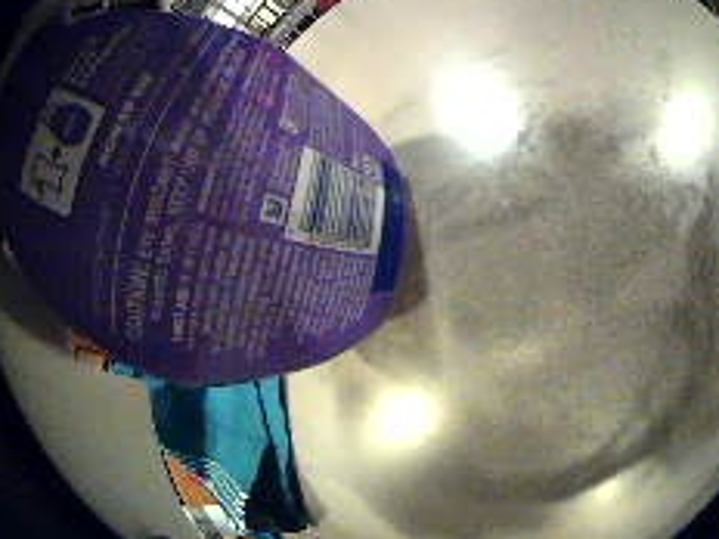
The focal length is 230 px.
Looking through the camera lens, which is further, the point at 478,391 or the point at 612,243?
the point at 478,391

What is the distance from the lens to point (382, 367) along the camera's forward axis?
0.102 m

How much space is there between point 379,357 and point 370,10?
336 mm

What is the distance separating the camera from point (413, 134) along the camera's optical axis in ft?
0.336

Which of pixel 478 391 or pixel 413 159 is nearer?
pixel 478 391

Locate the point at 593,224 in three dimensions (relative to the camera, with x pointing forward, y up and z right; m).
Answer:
(0.050, 0.010, 0.074)

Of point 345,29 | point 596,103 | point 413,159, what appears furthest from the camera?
point 345,29

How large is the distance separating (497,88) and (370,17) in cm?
21.6

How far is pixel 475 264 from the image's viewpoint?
3.07 inches

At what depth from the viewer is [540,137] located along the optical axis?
0.198ft

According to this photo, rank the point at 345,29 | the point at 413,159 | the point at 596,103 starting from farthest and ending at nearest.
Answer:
1. the point at 345,29
2. the point at 413,159
3. the point at 596,103

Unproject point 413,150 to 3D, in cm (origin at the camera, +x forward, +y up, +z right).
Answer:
(10.1, 5.8, 2.6)

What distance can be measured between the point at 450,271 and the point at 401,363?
0.045m

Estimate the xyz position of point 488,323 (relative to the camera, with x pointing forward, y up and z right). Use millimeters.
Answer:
(73, -21, 43)

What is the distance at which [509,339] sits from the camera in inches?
2.67

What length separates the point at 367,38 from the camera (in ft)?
0.492

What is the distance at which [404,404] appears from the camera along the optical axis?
3.67 inches

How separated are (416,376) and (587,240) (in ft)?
0.263

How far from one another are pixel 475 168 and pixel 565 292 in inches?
2.28

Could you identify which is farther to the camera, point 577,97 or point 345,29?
point 345,29

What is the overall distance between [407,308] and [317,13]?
15.308ft

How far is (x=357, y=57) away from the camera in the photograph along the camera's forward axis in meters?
0.153

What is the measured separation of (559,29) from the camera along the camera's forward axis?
44 mm
